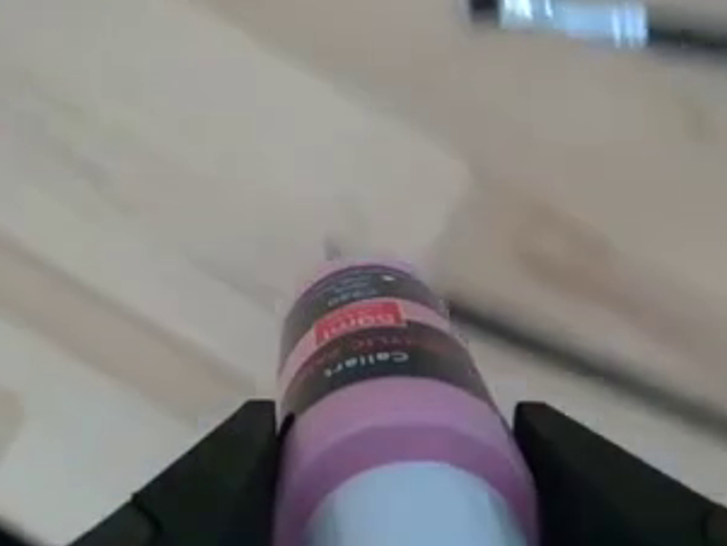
distance camera to the pink bottle located at (382, 397) (metres): 0.092
the surface at (119, 68) depth (metres): 0.239
the surface at (402, 179) depth value (metres): 0.240
